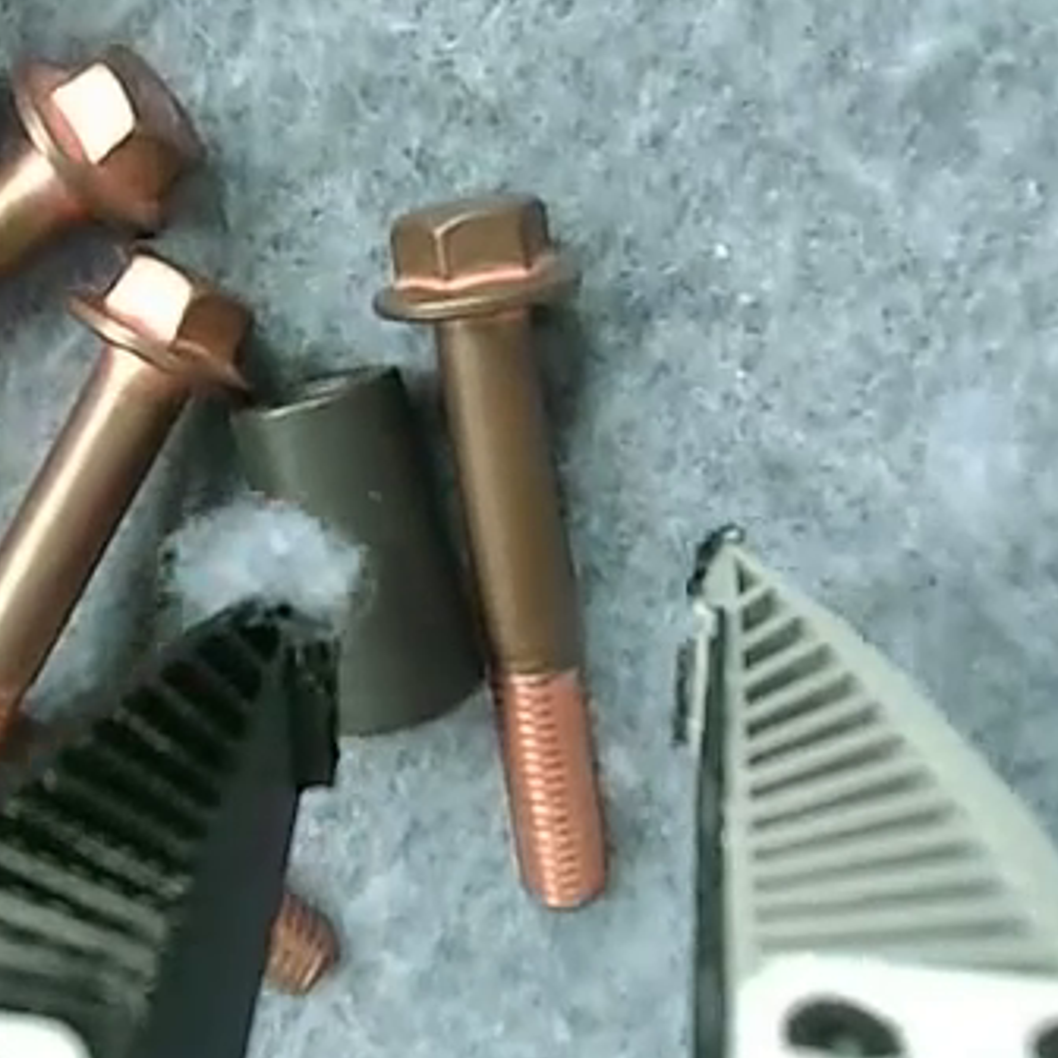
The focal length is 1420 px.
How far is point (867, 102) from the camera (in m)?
0.140
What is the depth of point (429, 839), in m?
0.157
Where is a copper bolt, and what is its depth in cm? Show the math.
Location: (489, 423)
Endpoints: (469, 198), (504, 770)
Apparent size = sqrt((504 - 469)**2 + (770 - 198)**2) = 573 px
Actual size ~ 6.0 cm
Distance = focal length * actual size / apparent size = 1420 * 6.0 / 573 = 14.9 cm
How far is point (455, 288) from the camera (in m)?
0.133
